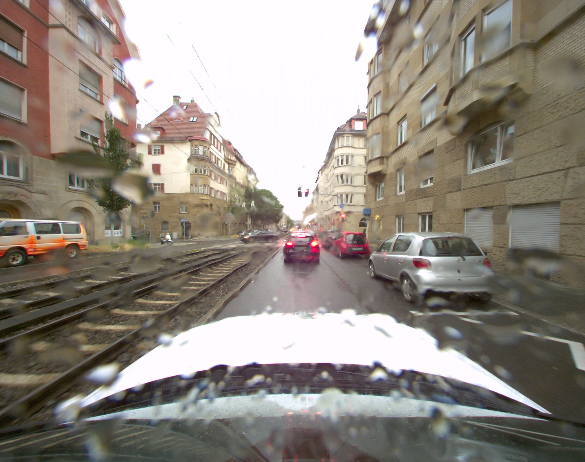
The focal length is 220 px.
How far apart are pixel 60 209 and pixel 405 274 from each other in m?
21.2

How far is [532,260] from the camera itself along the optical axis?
6.57 m

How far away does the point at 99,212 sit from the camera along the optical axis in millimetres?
17854

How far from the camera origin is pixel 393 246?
18.5 feet

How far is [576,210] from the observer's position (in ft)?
17.5

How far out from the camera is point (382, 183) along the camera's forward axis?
1921 centimetres

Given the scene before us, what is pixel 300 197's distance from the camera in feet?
81.0

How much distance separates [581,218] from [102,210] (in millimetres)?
26301

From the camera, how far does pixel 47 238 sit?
397 inches

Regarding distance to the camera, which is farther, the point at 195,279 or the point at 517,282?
the point at 195,279

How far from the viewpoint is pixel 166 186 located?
37274mm

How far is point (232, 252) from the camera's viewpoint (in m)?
15.4

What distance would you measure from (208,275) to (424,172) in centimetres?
1203

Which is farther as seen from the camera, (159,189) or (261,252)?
(159,189)

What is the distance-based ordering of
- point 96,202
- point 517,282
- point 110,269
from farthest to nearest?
point 96,202 > point 110,269 > point 517,282

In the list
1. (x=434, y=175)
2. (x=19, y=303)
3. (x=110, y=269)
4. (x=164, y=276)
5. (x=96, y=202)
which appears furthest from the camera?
(x=96, y=202)

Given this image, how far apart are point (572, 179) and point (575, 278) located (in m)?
2.40

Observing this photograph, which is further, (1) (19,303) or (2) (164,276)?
(2) (164,276)

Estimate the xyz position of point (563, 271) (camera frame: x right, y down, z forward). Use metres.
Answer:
(6.84, 1.07, 5.62)

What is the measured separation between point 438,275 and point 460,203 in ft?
21.8

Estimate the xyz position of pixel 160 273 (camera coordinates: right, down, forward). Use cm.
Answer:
(-471, 149, 758)

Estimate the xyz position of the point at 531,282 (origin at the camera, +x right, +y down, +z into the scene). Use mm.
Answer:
(6101, 1363, 5695)

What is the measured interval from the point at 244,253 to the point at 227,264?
4838 millimetres
